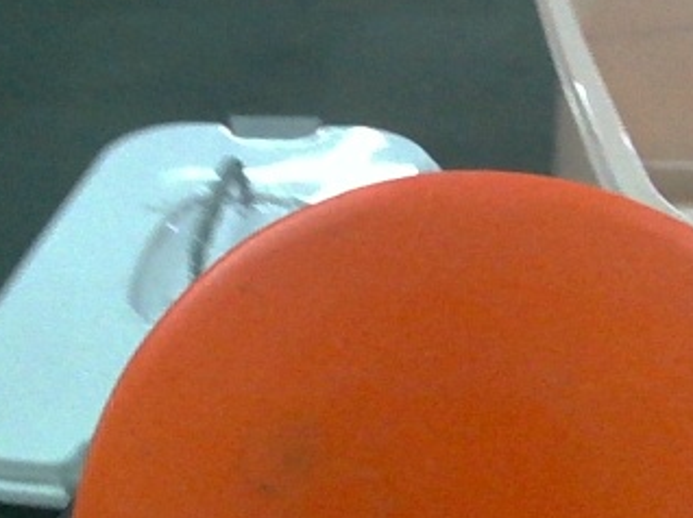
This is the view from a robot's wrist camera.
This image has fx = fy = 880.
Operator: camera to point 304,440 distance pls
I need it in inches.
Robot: 2.7
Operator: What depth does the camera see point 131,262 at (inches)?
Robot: 20.0
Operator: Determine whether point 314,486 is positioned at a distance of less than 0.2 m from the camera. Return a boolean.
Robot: True
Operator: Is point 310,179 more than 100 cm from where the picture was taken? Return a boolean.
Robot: False
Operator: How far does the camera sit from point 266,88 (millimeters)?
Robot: 741
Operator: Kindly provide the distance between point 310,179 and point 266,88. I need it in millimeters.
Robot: 192
